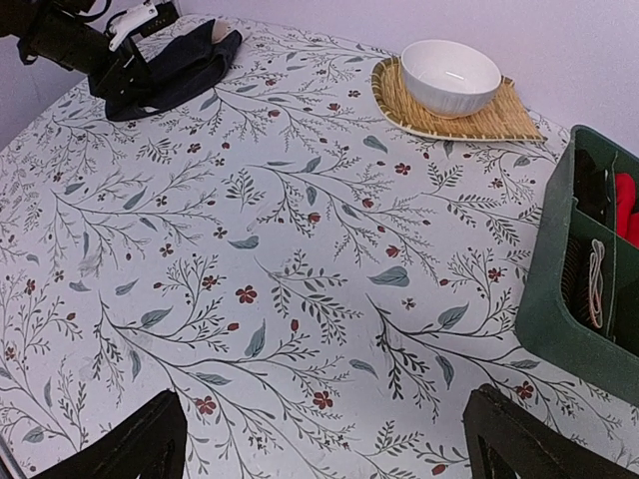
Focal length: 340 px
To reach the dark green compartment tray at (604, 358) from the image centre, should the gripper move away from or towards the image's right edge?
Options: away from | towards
towards
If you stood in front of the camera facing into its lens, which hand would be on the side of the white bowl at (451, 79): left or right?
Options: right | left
left
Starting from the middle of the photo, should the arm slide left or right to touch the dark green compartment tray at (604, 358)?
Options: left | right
right
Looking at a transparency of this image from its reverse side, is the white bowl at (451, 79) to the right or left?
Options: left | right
left
